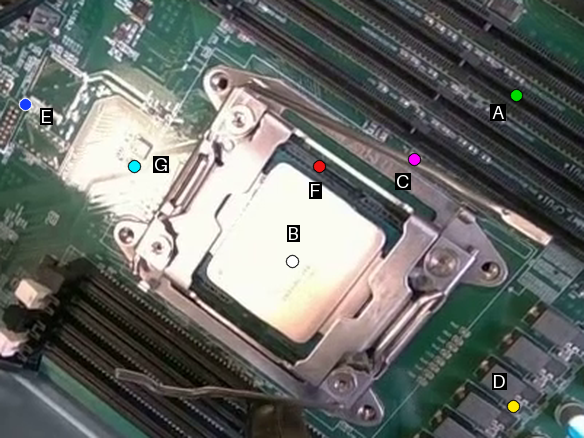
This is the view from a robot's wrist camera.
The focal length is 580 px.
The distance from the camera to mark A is 16 cm.
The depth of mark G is 18 cm.
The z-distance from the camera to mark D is 17 cm.
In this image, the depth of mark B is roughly 17 cm.
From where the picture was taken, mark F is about 17 cm away.
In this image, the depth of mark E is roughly 18 cm.
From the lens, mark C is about 16 cm away.
